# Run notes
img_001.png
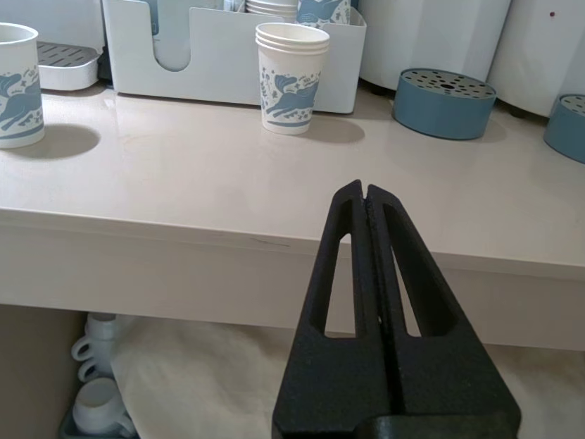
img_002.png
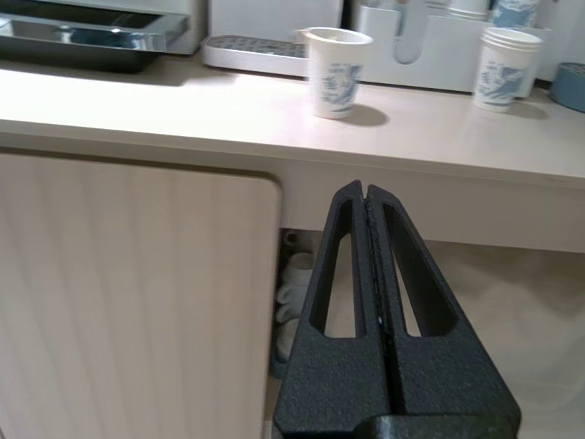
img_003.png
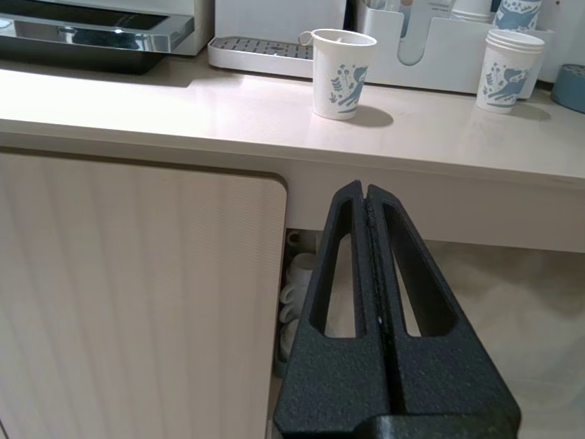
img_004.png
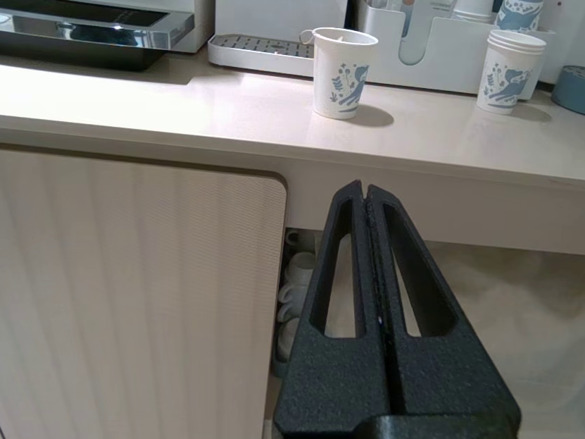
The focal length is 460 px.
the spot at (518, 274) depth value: 774mm
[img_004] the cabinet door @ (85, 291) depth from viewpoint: 580mm
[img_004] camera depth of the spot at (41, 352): 646mm
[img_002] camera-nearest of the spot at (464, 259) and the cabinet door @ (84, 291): the cabinet door @ (84, 291)
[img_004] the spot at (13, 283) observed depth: 577mm
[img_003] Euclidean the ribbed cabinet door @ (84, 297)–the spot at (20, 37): 318mm
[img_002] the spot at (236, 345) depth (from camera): 628mm
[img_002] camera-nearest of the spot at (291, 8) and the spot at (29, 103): the spot at (29, 103)
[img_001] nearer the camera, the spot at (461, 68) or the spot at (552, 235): the spot at (552, 235)
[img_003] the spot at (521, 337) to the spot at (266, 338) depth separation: 139mm
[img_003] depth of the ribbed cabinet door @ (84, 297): 586mm
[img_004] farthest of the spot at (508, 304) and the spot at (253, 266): the spot at (508, 304)
